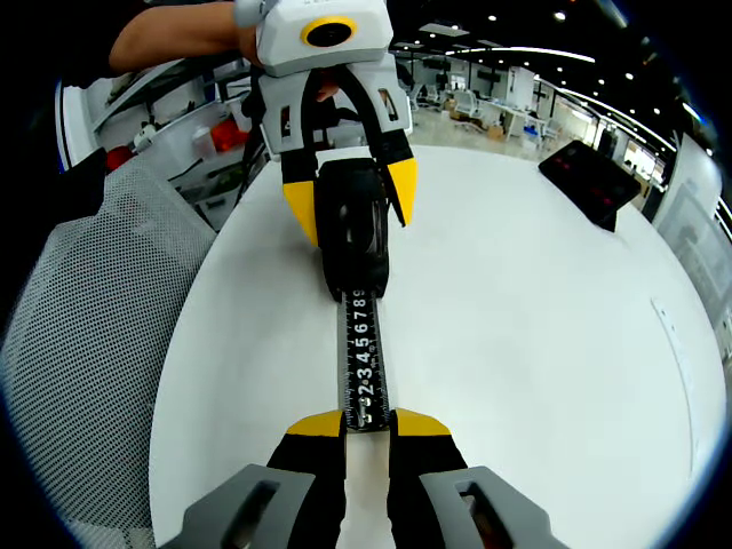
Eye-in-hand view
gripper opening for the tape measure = 22 mm
